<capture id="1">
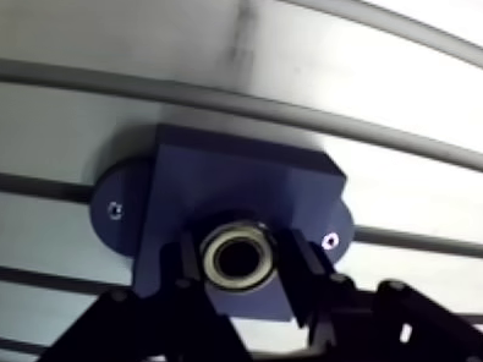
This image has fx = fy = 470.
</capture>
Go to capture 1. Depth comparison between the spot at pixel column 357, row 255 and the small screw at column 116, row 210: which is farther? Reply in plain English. The spot at pixel column 357, row 255 is the more distant one.
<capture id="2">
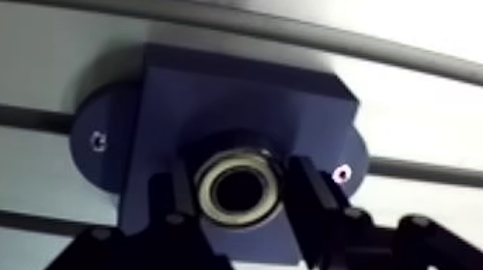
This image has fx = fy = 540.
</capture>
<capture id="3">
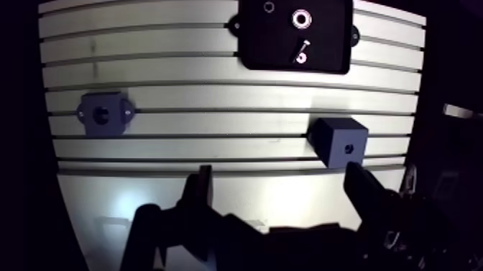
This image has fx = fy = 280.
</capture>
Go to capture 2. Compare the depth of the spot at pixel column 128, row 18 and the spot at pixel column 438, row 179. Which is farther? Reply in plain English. I'd go with the spot at pixel column 438, row 179.
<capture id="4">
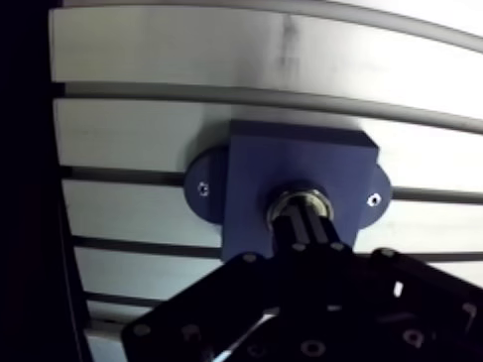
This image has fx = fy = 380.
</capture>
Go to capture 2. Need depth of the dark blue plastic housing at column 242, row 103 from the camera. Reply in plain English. I'd estimate 7.1 in.
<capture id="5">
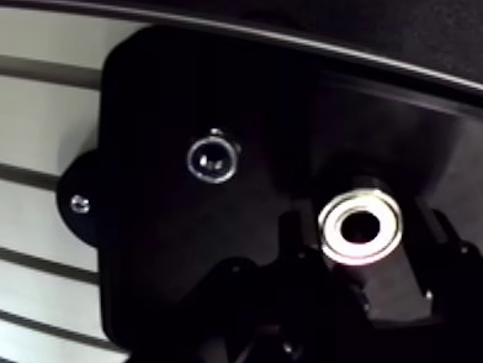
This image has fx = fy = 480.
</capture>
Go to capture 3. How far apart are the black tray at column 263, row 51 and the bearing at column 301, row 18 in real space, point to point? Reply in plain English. Close to 3.5 in.
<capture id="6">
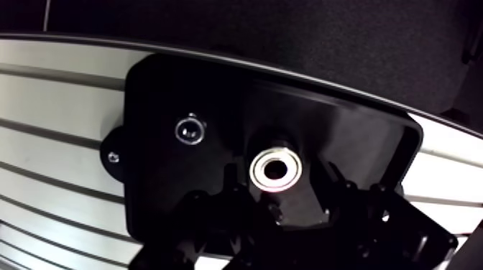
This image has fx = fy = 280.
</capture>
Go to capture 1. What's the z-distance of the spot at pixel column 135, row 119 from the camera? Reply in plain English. About 7.3 in from the camera.
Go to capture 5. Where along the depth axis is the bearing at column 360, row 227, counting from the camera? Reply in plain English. 7.0 in, roughly.
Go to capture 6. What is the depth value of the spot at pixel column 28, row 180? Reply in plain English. I'd say 8.2 in.
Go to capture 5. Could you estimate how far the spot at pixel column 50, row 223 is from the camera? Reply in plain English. The camera is 8.1 in from the spot at pixel column 50, row 223.
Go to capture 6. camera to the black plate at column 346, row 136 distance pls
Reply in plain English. Maybe 6.9 in.
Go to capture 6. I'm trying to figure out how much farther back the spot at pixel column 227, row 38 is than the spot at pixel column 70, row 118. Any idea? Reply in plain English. 34.8 in behind.
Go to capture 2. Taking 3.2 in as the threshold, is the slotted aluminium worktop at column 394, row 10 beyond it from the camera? yes
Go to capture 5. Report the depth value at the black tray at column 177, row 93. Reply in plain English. Maybe 6.3 in.
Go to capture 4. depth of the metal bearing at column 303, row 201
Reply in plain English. Somewhere near 7.1 in.
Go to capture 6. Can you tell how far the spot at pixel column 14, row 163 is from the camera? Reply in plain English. 7.9 in.
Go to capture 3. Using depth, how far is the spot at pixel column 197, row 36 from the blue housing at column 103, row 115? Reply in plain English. 9.0 in
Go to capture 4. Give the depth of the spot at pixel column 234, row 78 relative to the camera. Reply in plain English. It's 7.4 in away.
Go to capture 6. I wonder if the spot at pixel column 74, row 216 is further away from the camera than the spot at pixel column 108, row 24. no
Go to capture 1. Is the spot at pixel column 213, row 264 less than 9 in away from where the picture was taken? yes
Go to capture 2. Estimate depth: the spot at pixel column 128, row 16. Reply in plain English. 7.3 in.
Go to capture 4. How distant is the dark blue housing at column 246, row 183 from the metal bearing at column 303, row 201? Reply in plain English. 1.2 in
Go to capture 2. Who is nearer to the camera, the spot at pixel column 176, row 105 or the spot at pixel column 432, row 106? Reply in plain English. Going with the spot at pixel column 176, row 105.
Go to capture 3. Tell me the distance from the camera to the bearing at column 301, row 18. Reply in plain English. Looks like 17.3 in.
